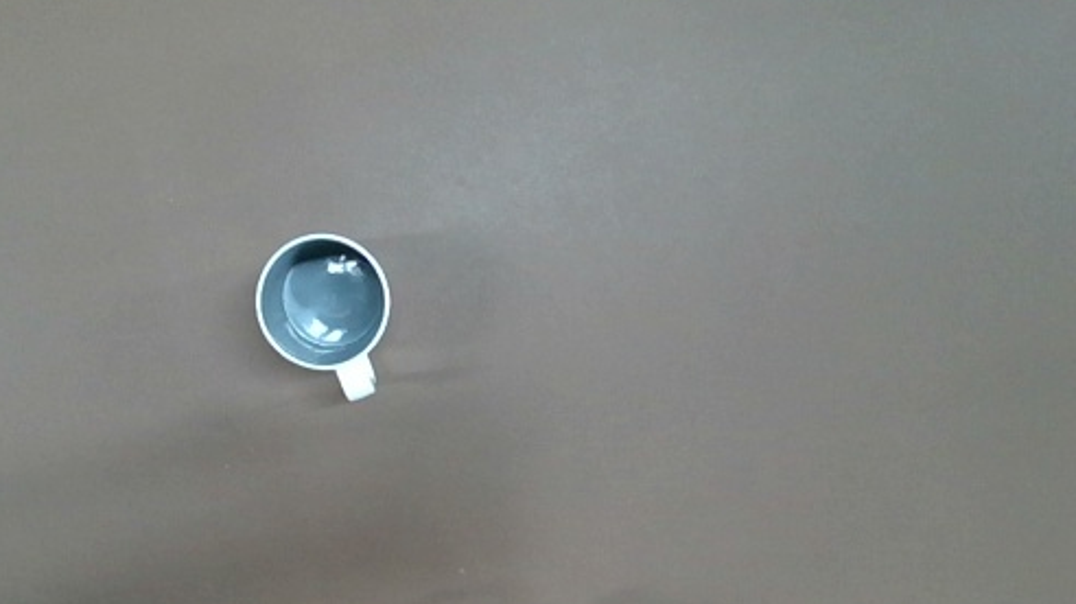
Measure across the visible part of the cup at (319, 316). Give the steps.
True size ≈ 8.8 cm
Edges: (310, 367), (335, 234)
Size in the image = sqrt((335 - 310)^2 + (367 - 234)^2) = 135 px
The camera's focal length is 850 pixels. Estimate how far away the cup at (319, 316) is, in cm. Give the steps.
Depth = focal length * true size / size in the image = 850 * 8.8 / 135 = 55.4 cm
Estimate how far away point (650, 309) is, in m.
0.60
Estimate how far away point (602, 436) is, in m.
0.62
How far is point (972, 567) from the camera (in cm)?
63.7
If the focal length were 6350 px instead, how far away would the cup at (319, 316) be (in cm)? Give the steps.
Depth = focal length * true size / size in the image = 6350 * 8.8 / 135 = 413.9 cm
